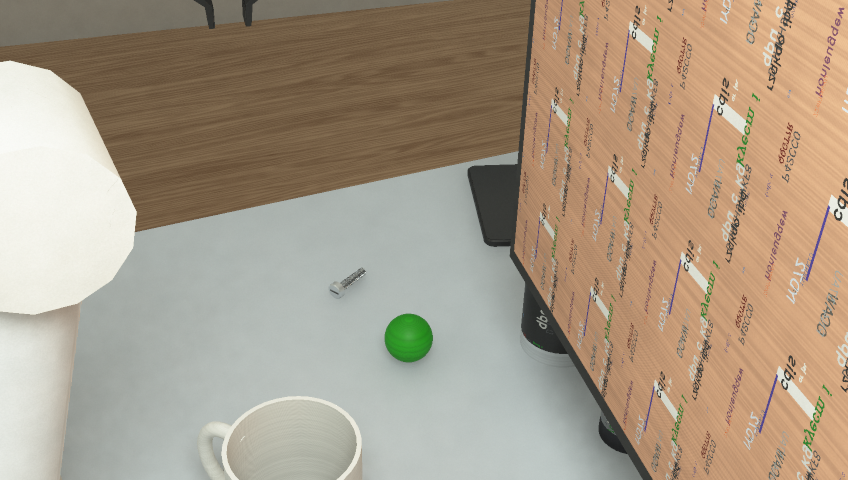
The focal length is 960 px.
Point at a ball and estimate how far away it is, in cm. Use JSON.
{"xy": [408, 337], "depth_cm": 77.1}
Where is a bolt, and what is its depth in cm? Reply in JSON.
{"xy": [347, 282], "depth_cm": 86.6}
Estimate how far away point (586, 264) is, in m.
0.579
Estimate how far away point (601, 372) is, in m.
0.581
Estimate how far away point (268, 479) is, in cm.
65.7
